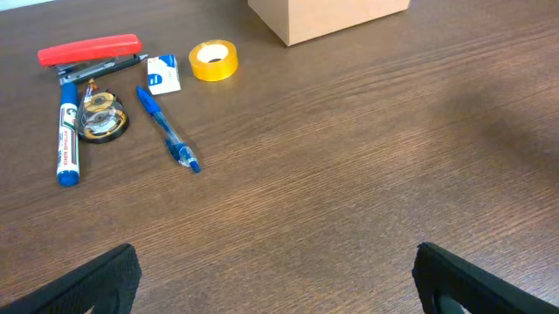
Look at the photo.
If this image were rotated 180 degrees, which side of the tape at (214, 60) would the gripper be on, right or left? left
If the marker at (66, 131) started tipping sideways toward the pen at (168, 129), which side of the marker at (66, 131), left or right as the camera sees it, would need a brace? right
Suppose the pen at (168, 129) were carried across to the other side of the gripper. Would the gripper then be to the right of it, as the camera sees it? no
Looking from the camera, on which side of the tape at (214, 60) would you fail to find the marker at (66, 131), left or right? right
